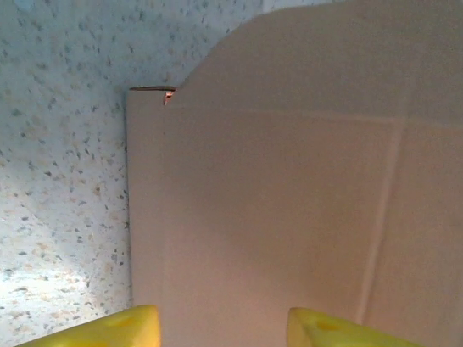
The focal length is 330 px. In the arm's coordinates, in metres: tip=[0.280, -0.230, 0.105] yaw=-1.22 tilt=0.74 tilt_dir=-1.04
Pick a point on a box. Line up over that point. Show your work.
Box: at (312, 174)
Spot straight below the gripper: (94, 224)
Offset right in the picture: about 0.028 m
Offset up in the picture: about 0.040 m
Picture right, in the arm's axes = (cos(yaw), sin(yaw)) = (cos(-1.22), sin(-1.22)) = (0.344, -0.939)
Picture up, in the arm's axes = (-sin(yaw), cos(yaw)) = (0.939, 0.344)
Move = offset right * picture right + offset up * picture up = 0.028 * (0.344, -0.939) + 0.040 * (0.939, 0.344) = (0.047, -0.013) m
Goal = tip + move = (0.280, -0.230) + (0.047, -0.013) = (0.327, -0.243) m
Length of the move = sqrt(0.047^2 + (-0.013)^2) = 0.049 m
Lined up before the move (within 0.02 m)? 0.049 >= 0.02, so no
